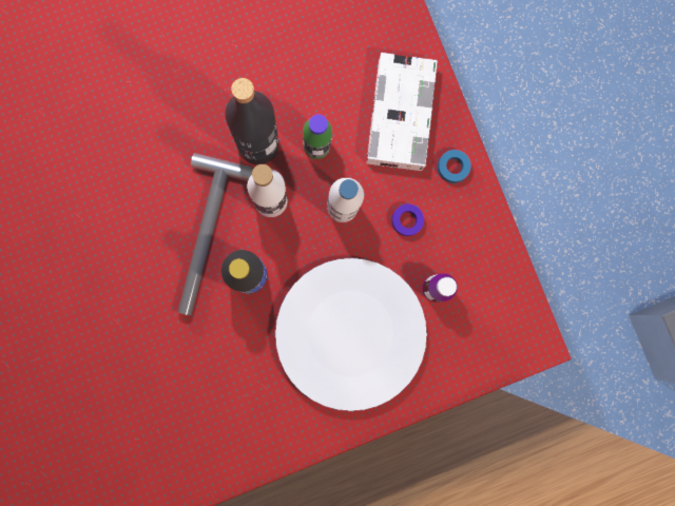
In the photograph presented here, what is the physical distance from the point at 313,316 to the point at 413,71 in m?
0.48

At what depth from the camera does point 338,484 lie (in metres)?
1.51

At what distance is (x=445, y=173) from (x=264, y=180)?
38.4 cm

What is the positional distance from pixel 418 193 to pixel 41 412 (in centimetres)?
77.1

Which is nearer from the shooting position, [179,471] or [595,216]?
[179,471]

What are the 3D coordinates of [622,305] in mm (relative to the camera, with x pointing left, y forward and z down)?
(-932, 2128, 171)

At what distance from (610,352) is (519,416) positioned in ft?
2.58

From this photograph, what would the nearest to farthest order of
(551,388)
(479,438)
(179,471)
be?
(179,471) < (479,438) < (551,388)

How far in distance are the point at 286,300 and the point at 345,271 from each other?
0.12 metres

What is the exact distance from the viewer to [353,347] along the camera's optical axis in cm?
116.5

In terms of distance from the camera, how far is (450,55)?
2.18m

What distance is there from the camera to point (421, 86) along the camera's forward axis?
3.854 feet

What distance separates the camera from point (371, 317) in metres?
1.17

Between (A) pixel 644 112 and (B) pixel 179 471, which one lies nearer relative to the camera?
(B) pixel 179 471

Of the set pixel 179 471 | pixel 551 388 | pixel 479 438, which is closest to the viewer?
pixel 179 471

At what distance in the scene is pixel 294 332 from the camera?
1155 millimetres

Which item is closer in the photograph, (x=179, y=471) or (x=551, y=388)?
(x=179, y=471)

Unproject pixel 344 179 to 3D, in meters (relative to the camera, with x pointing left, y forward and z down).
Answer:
(-0.011, 1.058, -0.119)

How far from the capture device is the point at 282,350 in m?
1.14

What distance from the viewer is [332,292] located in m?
1.17

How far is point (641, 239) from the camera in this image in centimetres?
215.1

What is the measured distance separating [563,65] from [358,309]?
1.45 m

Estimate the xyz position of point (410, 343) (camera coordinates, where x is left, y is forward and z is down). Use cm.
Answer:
(-13.1, 116.0, 16.1)
